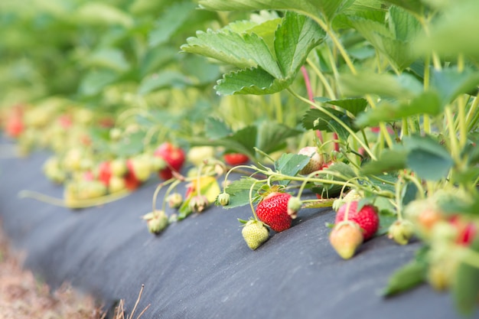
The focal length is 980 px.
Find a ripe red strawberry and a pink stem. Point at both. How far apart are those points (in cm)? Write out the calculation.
Ripe red strawberry: at (360, 217), depth ≈ 66.3 cm
Pink stem: at (311, 98), depth ≈ 84.5 cm
Offset in the image plane ≈ 9.4 cm
Depth offset = 84.5 - 66.3 = 18.2 cm
Straight-line distance = sqrt(offset in the image plane^2 + depth offset^2) = sqrt(9.4^2 + 18.2^2) = 20.5 cm
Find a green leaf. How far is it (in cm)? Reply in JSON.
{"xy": [234, 50], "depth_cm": 74.6}
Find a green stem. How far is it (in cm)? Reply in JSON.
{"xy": [337, 120], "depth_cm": 75.1}
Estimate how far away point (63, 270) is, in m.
1.052
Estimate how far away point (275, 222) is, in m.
0.755
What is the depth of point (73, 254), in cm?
105.7
